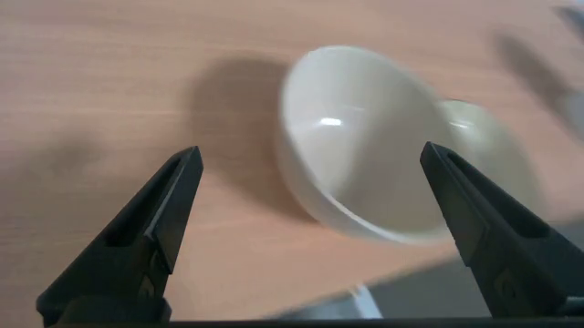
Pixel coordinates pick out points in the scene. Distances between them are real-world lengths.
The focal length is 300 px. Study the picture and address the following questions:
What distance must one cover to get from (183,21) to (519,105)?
0.47 metres

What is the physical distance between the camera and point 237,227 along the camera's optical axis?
222 mm

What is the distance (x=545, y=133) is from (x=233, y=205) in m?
0.47

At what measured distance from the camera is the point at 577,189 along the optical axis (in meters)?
0.41

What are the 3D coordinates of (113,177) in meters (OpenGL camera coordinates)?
(-0.121, -0.006, -0.202)

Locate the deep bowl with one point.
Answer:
[360, 137]

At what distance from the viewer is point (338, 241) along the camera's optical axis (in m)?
0.25

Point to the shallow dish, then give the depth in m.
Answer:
[488,149], 0.347 m

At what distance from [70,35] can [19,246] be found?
6.09 inches

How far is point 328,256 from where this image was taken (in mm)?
241

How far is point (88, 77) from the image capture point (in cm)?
21.6

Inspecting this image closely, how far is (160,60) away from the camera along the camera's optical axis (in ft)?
0.79

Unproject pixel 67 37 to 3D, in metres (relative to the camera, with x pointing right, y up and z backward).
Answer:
(-0.167, 0.098, -0.220)

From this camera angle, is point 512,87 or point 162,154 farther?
point 512,87

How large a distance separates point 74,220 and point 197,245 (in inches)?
3.03

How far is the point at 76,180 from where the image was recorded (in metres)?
0.19

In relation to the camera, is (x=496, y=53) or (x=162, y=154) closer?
(x=162, y=154)

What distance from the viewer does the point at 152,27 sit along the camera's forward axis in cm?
25.0

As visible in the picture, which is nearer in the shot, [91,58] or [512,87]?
[91,58]
